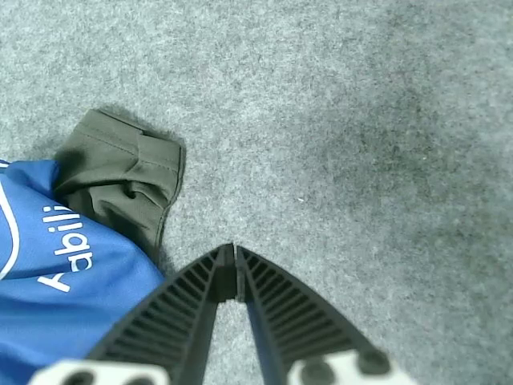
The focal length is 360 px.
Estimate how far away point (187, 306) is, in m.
0.10
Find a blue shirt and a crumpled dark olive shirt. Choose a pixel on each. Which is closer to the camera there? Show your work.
Blue shirt: pixel (56, 305), depth ~ 20.1 cm
Crumpled dark olive shirt: pixel (120, 172), depth ~ 22.5 cm
Compare the depths: 20.1 < 22.5
Answer: blue shirt
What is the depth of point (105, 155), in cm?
23.4
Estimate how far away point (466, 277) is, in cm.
20.1
